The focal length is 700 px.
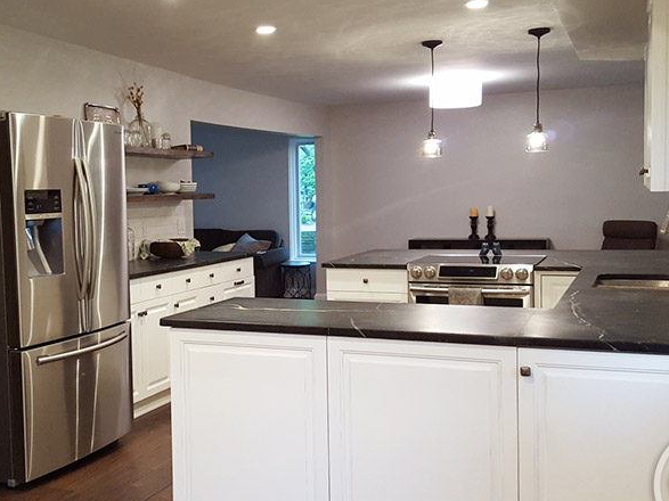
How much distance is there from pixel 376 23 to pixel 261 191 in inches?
221

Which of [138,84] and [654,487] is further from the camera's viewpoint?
[138,84]

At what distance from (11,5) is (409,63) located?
2.86 metres

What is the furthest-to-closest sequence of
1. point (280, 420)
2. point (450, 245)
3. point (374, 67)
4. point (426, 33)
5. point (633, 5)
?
point (450, 245)
point (374, 67)
point (426, 33)
point (633, 5)
point (280, 420)

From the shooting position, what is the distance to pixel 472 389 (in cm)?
211

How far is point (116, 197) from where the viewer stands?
3.67 meters

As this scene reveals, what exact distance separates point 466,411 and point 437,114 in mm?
6026

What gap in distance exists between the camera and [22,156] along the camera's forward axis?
314cm

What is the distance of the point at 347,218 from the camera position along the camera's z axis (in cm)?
833

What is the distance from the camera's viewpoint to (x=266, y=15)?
3.84 meters

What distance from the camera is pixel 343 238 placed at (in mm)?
8370

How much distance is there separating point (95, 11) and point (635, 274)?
3160 mm

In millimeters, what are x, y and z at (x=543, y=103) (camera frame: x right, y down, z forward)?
(2212, -1566, 7316)

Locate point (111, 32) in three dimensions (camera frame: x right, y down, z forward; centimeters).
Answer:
(-132, -129, 418)

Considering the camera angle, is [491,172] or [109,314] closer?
[109,314]

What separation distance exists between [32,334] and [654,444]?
2.61 meters

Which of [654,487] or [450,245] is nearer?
[654,487]

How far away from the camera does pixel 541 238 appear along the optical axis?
7.42 m

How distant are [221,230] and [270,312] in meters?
7.12

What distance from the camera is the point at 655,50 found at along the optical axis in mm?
2112

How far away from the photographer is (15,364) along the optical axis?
10.5 feet

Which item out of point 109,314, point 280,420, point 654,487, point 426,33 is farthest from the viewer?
point 426,33

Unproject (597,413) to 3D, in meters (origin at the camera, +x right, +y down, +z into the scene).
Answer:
(0.76, 0.47, 1.98)
